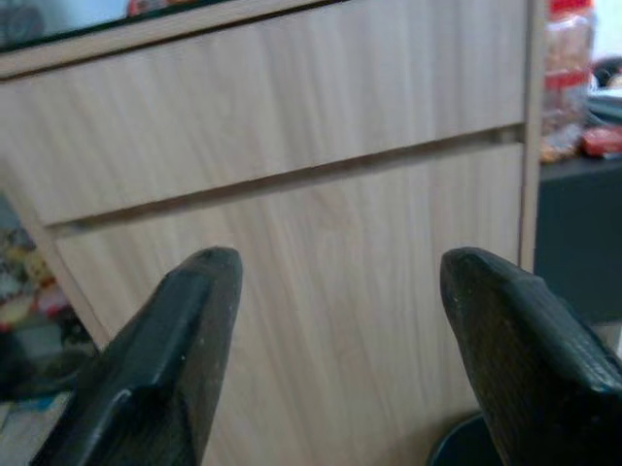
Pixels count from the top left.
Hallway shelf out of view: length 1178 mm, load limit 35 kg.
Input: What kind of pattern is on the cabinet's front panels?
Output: A light wood grain
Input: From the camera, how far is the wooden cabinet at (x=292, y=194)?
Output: around 43.0 centimeters
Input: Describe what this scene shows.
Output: A light wood cabinet with flat panels fills most of the view, with two dark gripper fingers in front of it. On the right, a clear container with a red lid sits on a dark surface. Some blurry, colourful items can be seen at the left edge.
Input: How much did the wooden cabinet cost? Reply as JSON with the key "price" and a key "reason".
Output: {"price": null, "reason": "I can't tell the price from a photo."}
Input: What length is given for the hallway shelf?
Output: 1178 mm
